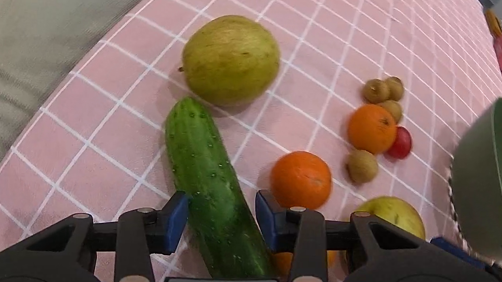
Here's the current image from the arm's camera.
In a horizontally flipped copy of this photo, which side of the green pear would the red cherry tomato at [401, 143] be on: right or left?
Left
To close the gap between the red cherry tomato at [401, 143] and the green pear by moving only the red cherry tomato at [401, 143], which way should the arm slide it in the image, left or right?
Left
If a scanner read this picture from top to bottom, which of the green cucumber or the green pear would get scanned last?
The green cucumber
